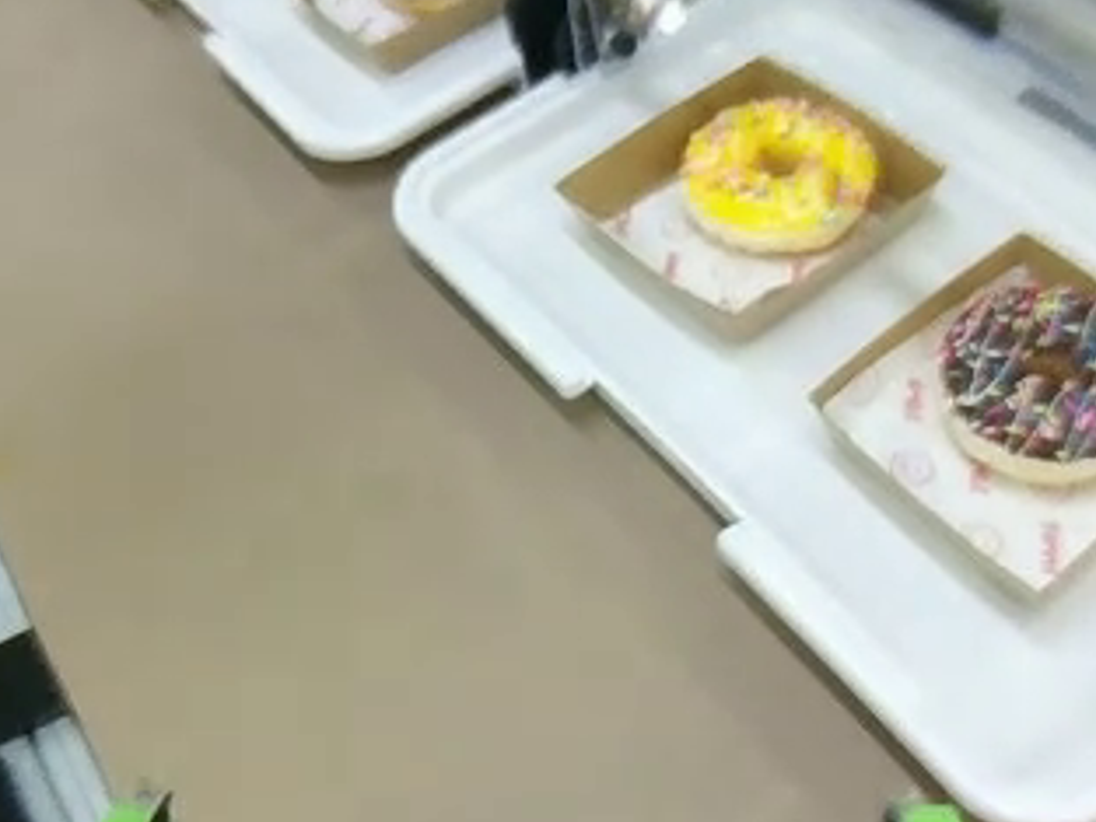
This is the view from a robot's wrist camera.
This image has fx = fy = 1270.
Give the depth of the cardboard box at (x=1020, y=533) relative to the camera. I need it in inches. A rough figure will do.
approx. 19in
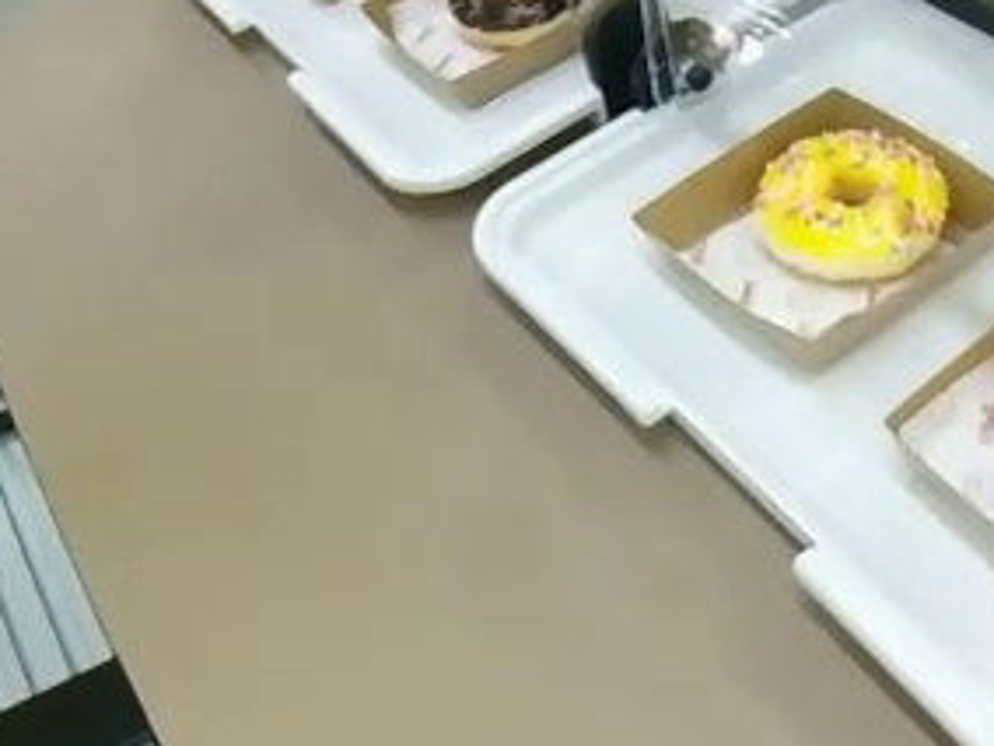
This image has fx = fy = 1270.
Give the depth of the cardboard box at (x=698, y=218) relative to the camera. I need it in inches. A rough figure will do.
approx. 25in
